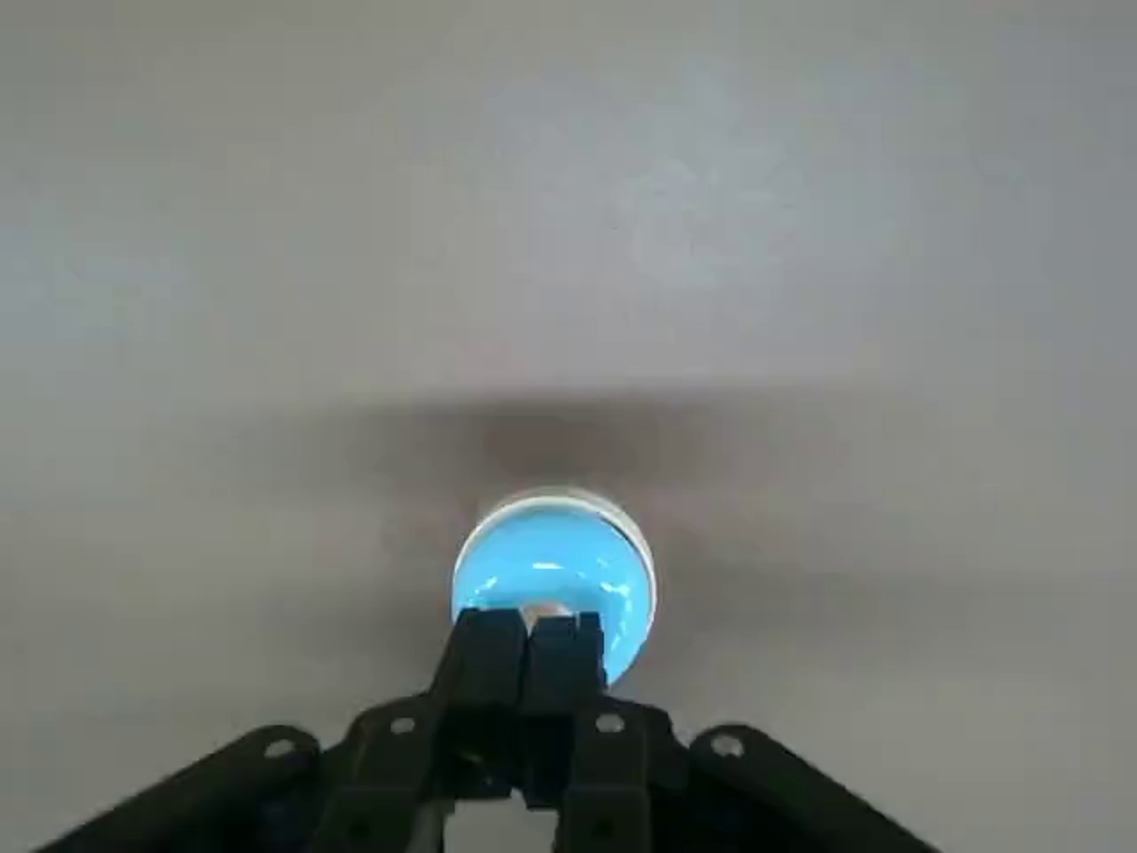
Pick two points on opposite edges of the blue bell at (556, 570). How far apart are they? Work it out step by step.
Physical span ≈ 5.9 cm
Edge pixels: (469, 535), (654, 610)
Span in pixels = sqrt((654 - 469)^2 + (610 - 535)^2) = 200 px
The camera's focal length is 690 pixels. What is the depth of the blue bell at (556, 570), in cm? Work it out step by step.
Distance = focal length * physical span / span in pixels = 690 * 5.9 / 200 = 20.4 cm
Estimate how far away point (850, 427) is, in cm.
20.6
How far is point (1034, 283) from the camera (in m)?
0.197
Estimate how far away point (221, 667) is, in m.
0.228
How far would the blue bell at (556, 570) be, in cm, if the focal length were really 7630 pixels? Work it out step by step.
Distance = focal length * physical span / span in pixels = 7630 * 5.9 / 200 = 225.1 cm
